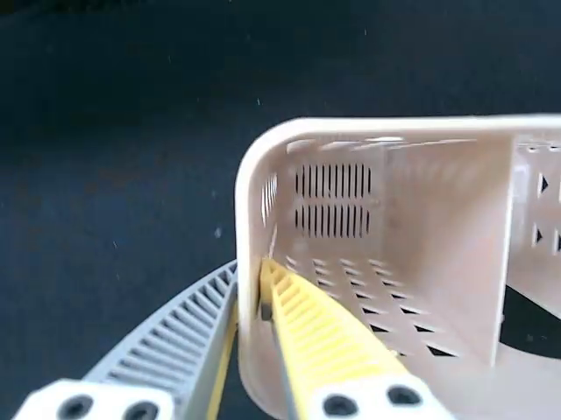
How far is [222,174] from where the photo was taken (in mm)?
258

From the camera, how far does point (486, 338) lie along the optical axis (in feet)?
0.512

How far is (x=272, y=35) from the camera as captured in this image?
0.273 m

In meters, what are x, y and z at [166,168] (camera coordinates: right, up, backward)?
(-0.074, 0.027, -0.259)

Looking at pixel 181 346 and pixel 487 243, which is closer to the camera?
pixel 181 346

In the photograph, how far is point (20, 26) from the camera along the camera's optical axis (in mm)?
276

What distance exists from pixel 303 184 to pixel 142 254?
0.367 ft

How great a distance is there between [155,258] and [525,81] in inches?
10.67

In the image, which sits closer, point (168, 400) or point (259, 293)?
point (168, 400)

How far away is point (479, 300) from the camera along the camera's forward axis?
0.532ft

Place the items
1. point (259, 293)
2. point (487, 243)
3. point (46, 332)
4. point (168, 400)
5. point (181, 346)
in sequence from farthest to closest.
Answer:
1. point (46, 332)
2. point (487, 243)
3. point (259, 293)
4. point (181, 346)
5. point (168, 400)

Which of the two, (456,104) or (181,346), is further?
(456,104)

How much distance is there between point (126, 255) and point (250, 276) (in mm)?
164

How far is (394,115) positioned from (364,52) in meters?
0.049

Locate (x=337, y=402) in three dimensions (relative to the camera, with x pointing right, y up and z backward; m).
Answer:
(0.011, -0.037, -0.076)

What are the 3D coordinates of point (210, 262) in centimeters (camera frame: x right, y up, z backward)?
(-4.3, -3.4, -25.1)

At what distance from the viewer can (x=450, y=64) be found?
26.9 centimetres

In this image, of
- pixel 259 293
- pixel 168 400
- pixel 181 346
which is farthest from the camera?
pixel 259 293

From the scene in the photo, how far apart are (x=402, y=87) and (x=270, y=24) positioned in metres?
0.100

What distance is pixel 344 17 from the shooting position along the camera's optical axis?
0.902 ft

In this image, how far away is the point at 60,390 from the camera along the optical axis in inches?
2.86

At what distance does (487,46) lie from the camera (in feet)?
0.889

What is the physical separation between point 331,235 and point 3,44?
0.861ft
